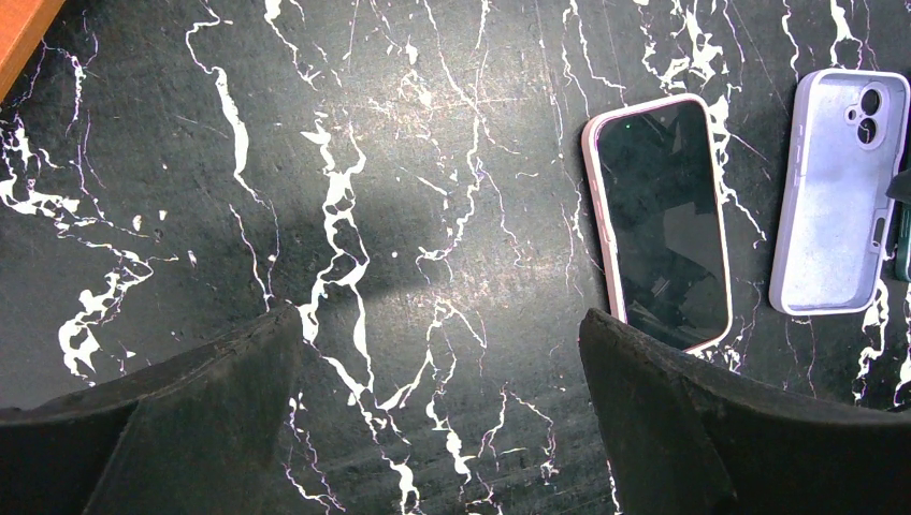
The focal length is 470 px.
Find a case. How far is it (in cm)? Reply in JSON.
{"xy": [836, 209], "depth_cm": 30.1}
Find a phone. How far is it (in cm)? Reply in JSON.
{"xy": [647, 142], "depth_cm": 25.1}
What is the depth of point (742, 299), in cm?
29.8
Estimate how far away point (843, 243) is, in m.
0.307
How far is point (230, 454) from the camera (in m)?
0.100
